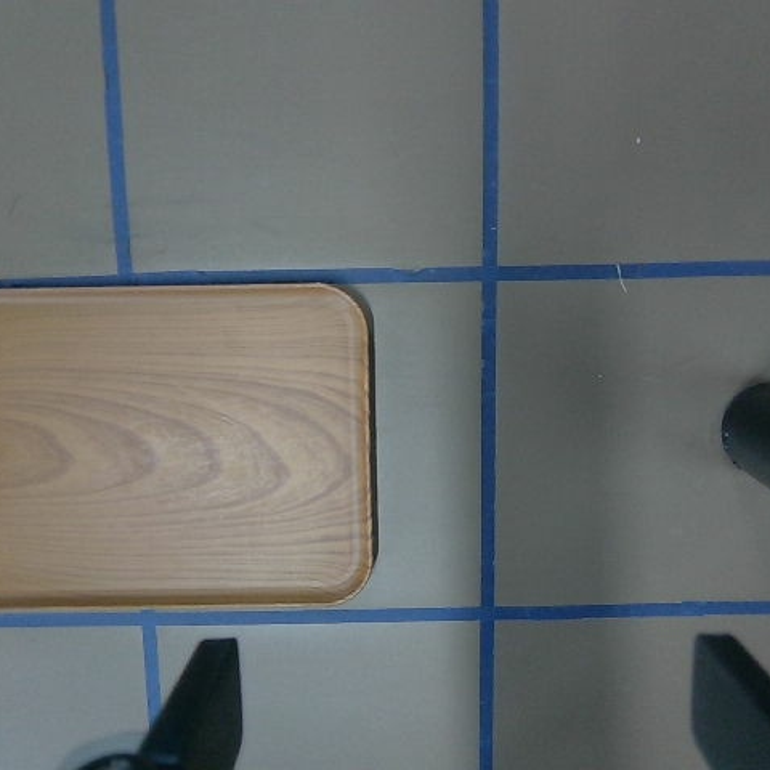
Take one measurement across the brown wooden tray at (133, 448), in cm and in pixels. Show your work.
Physical span ≈ 22.3 cm
Edges: (137, 287), (141, 605)
Span in pixels = √((141 − 137)² + (605 − 287)²) = 318 px
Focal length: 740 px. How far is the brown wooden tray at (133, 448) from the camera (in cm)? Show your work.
Depth = focal length × physical span ÷ span in pixels = 740 × 22.3 ÷ 318 = 51.9 cm
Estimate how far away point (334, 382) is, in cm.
50.3
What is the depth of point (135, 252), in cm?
49.2
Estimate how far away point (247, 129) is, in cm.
48.1
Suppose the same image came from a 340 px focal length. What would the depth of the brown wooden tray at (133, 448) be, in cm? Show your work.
Depth = focal length × physical span ÷ span in pixels = 340 × 22.3 ÷ 318 = 23.8 cm
